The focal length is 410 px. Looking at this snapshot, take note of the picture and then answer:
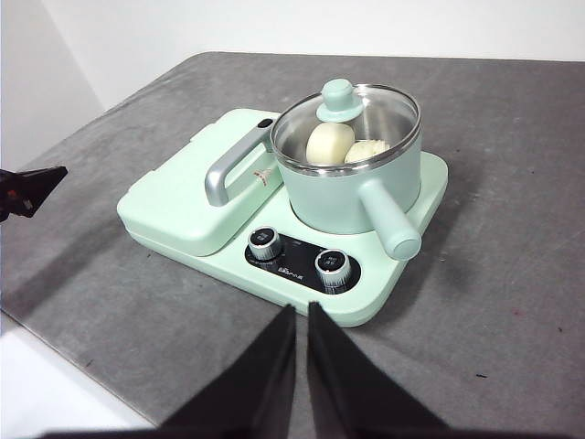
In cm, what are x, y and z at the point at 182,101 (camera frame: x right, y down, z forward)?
(-26.2, -26.0, 92.4)

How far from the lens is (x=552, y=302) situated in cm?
39.1

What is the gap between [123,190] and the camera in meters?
0.70

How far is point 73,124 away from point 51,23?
35.2 centimetres

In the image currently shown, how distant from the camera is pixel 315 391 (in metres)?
0.11

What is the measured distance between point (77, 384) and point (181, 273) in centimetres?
16.3

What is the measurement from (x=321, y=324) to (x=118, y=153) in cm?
80.4

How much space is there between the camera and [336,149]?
0.45 meters

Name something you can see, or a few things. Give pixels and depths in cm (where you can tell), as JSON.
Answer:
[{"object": "small steamer", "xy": [347, 174], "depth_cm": 38.4}, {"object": "smooth bun", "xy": [329, 144], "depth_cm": 45.5}, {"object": "ridged bun", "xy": [367, 152]}]

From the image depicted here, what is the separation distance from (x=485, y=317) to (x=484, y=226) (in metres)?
0.12

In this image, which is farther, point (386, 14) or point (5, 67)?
point (5, 67)

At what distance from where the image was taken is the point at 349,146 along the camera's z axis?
1.520ft

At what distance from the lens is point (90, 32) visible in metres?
1.37

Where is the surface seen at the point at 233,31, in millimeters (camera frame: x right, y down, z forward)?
(-168, -473, 1050)

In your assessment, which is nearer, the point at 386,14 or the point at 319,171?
the point at 319,171

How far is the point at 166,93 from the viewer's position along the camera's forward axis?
981 millimetres

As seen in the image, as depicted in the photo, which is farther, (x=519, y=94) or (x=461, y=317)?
(x=519, y=94)

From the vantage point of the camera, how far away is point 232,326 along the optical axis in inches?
17.70
